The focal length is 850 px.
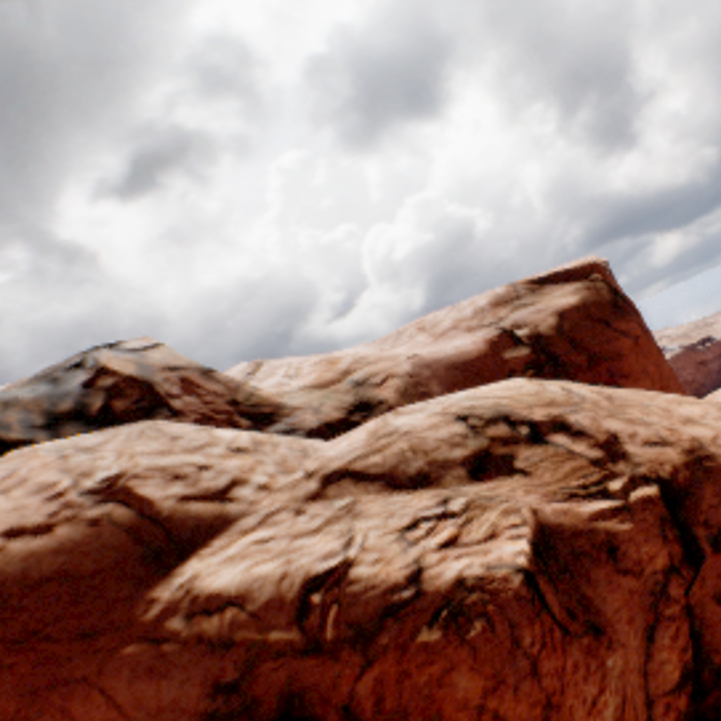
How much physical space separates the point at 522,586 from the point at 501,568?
0.48 metres

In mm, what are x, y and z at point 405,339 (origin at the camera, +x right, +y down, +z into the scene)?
(1692, -568, 27075)

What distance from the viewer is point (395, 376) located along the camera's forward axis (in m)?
22.6

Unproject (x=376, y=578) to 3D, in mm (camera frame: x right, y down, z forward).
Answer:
(384, 3477, 13515)

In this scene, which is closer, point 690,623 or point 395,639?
point 395,639

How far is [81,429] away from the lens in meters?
19.6

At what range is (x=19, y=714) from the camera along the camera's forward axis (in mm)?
13400

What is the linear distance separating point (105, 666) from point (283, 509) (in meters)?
3.93

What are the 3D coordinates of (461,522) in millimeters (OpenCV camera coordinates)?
(1849, 2836, 14480)

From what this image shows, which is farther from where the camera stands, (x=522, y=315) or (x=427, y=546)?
(x=522, y=315)

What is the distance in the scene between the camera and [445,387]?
73.9 feet

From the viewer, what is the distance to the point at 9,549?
1548 centimetres

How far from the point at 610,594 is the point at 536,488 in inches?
103

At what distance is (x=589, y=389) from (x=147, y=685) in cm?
1264

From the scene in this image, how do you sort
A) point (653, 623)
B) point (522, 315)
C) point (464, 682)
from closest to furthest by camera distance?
point (464, 682) < point (653, 623) < point (522, 315)

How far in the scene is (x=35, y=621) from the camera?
47.5 ft

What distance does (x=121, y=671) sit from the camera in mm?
13487

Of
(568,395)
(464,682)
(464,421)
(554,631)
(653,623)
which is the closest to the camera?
(464,682)

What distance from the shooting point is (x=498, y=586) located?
1279cm

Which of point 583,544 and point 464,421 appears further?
point 464,421

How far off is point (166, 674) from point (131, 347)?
1095 cm

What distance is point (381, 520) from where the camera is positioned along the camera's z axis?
598 inches

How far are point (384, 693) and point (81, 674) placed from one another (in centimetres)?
456
